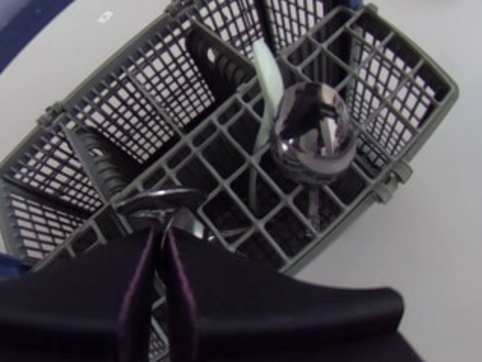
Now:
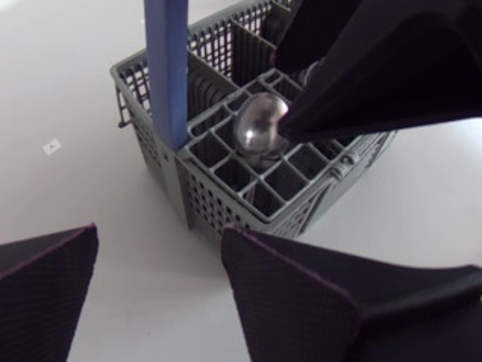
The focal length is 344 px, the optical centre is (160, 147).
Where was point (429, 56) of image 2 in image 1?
moved
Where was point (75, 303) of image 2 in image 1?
on the gripper
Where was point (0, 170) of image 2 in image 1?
out of view
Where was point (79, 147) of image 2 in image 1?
hidden
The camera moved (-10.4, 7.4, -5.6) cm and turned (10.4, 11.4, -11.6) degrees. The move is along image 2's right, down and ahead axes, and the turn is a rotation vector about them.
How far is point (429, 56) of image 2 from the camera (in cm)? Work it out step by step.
Same point in image 1: it moved, so can't triangulate
Depth: about 5.7 cm
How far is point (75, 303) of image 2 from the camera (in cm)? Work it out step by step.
Same point in image 1: it moves with the camera, so can't triangulate
Depth: about 8.6 cm
